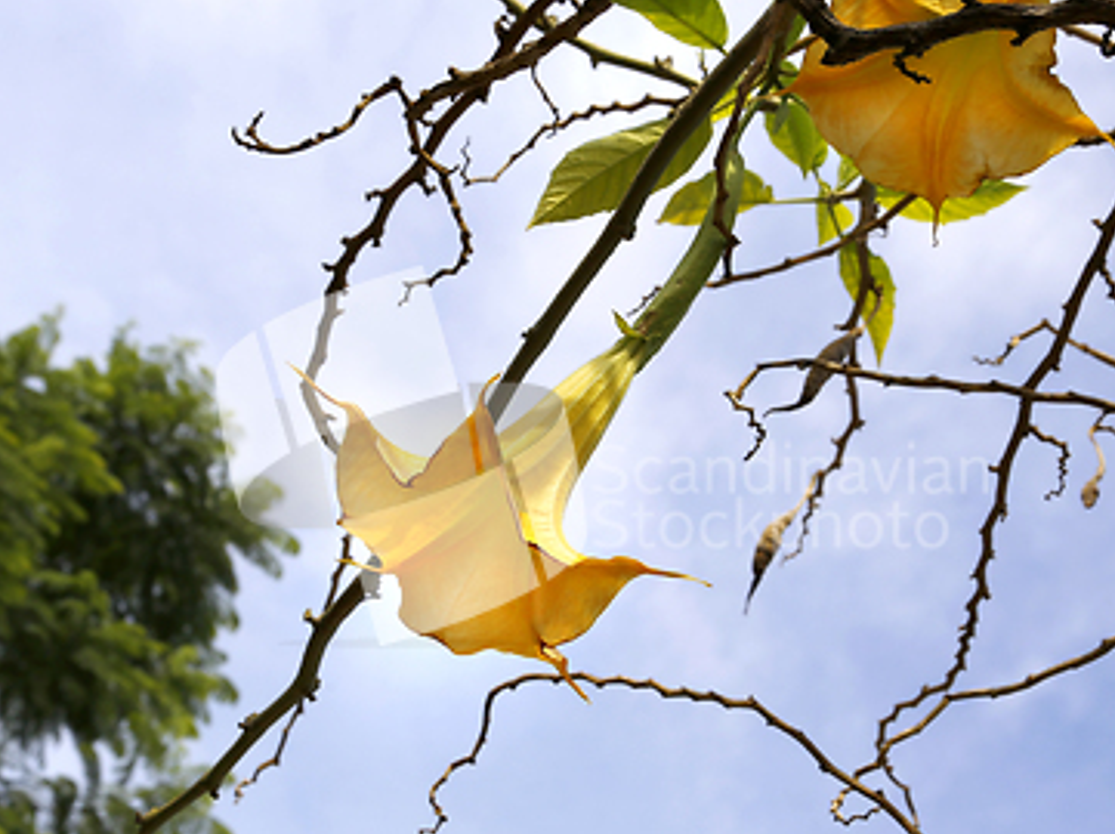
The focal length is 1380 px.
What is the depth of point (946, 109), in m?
0.635
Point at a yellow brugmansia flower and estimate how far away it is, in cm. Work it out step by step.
Position in the image: (492, 520)
Edge pixels: (399, 610), (637, 366)
Span in the image = √((637 - 399)² + (610 - 366)²) = 341 px
Physical span ≈ 14.4 cm
Distance from the camera = focal length · physical span / span in the image = 1380 · 14.4 / 341 = 58.3 cm
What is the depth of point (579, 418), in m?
0.684
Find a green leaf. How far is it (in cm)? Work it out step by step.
Position in the image: (610, 171)
Edge pixels: (529, 220), (708, 128)
Span in the image = √((708 - 529)² + (220 - 128)²) = 201 px
Physical span ≈ 12.1 cm
Distance from the camera = focal length · physical span / span in the image = 1380 · 12.1 / 201 = 83.1 cm
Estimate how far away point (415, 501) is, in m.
0.585
